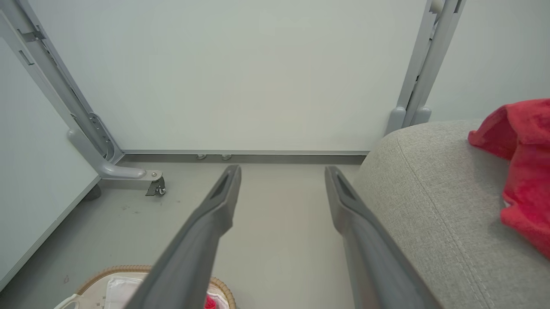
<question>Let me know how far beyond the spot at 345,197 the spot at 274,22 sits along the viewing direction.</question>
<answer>From the viewpoint, the spot at 274,22 is farther than the spot at 345,197 by approximately 39.0 centimetres.</answer>
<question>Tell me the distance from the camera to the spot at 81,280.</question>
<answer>As far as I can tell, the spot at 81,280 is 50.3 centimetres from the camera.</answer>
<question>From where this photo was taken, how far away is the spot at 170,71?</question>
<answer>Along the camera's viewing axis, the spot at 170,71 is 57.1 centimetres out.</answer>
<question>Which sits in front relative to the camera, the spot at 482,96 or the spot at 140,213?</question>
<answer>Of the spot at 482,96 and the spot at 140,213, the one in front from the camera's view is the spot at 482,96.</answer>
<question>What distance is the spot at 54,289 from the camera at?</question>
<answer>The spot at 54,289 has a depth from the camera of 48.9 centimetres.</answer>
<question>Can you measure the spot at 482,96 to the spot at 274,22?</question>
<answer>The estimated distance from the spot at 274,22 to the spot at 482,96 is 56.4 centimetres.</answer>
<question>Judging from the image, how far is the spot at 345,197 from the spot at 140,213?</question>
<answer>Straight-line distance, the spot at 345,197 to the spot at 140,213: 74.0 centimetres.</answer>
